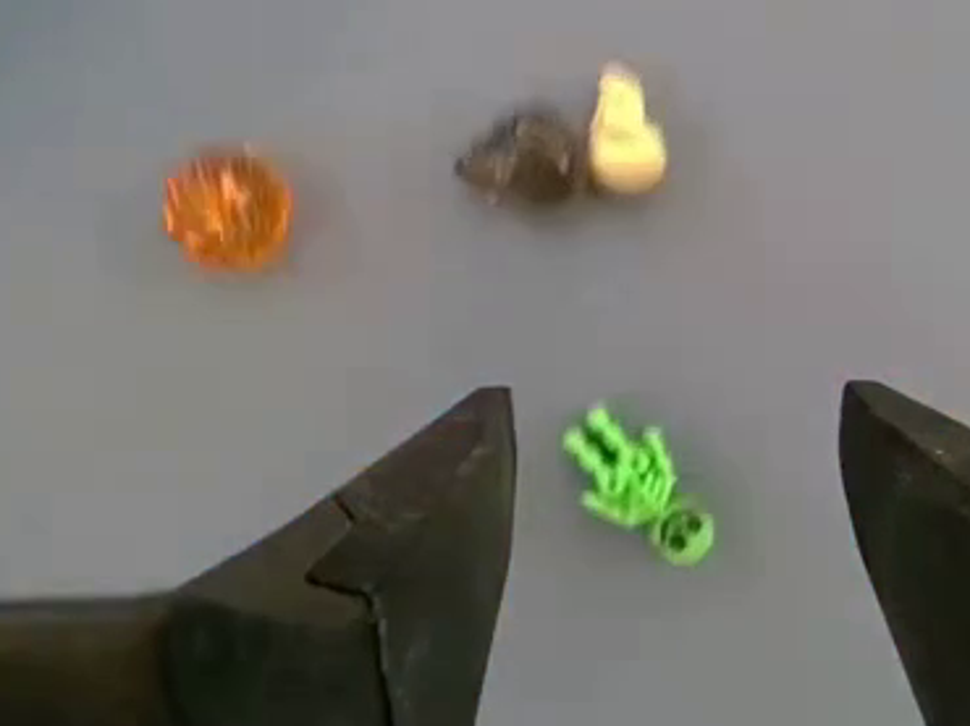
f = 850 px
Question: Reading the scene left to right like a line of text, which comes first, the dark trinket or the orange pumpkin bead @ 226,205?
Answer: the orange pumpkin bead

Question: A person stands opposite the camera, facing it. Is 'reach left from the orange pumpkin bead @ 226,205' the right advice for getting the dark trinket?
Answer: yes

